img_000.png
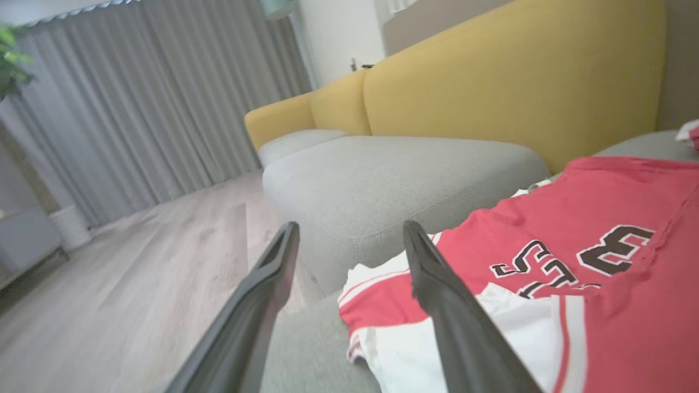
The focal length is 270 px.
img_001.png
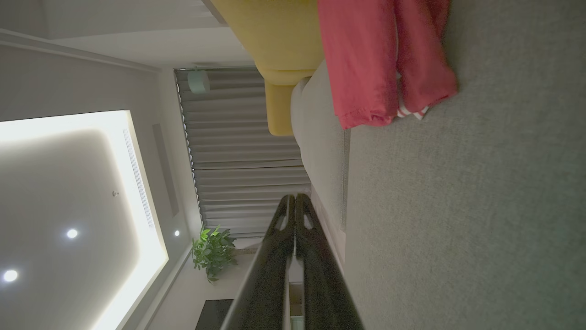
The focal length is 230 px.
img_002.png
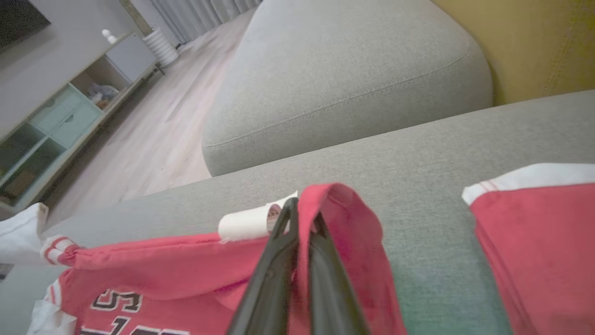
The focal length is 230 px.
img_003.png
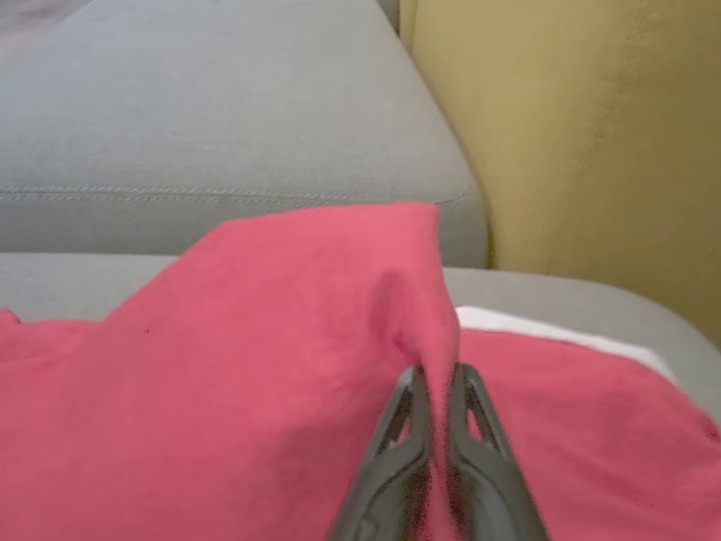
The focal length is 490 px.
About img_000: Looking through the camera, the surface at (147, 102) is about 9 feet away.
